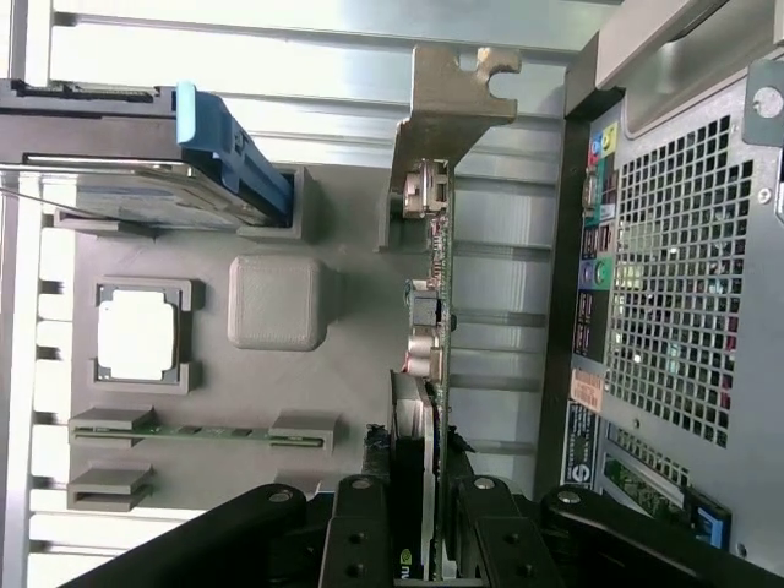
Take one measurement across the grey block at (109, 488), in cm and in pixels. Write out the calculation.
Physical size ≈ 2.5 cm
Edge pixels: (109, 468), (109, 511)
Size in pixels = 511 − 468 = 43 px
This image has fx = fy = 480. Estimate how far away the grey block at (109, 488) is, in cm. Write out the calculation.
Depth = focal length × physical size ÷ size in pixels = 480 × 2.5 ÷ 43 = 27.9 cm
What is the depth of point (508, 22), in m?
0.286
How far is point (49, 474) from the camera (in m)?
0.292
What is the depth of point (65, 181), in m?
0.156
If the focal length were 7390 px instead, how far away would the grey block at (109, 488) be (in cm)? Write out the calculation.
Depth = focal length × physical size ÷ size in pixels = 7390 × 2.5 ÷ 43 = 429.7 cm
